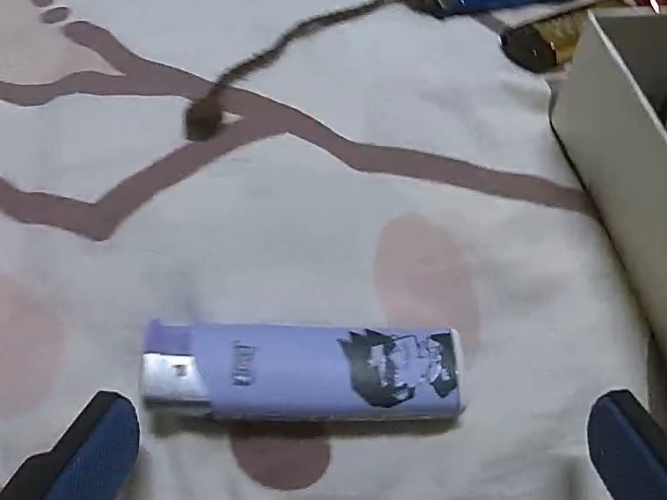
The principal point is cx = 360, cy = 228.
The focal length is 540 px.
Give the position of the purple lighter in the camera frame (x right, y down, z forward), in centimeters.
(-1.2, 2.8, 11.8)
